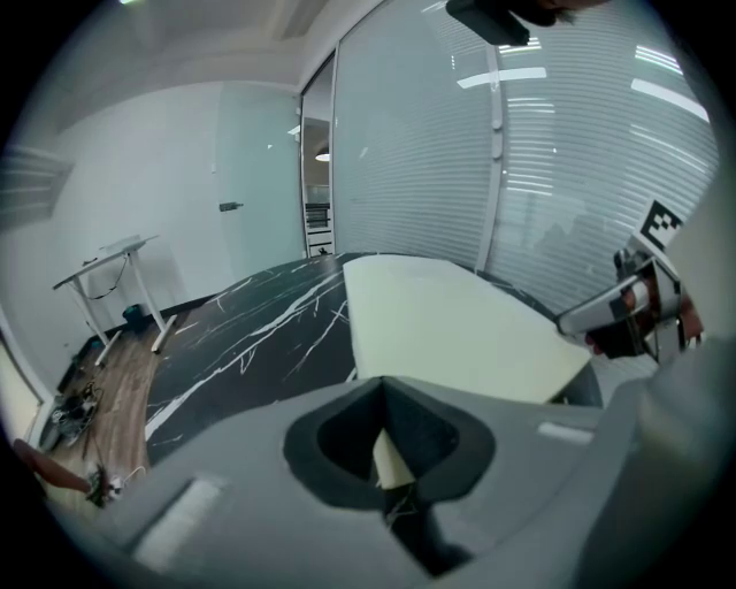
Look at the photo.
Tell me the distance from the camera to the point at (x=432, y=227). Write numbers in words.
sixty-five centimetres
Work out how far the point at (x=455, y=140) is from the camera's viewpoint. Write numbers in words.
forty-six centimetres
Of the point at (x=298, y=208) and the point at (x=332, y=168), which one is farther from the camera?
the point at (x=298, y=208)
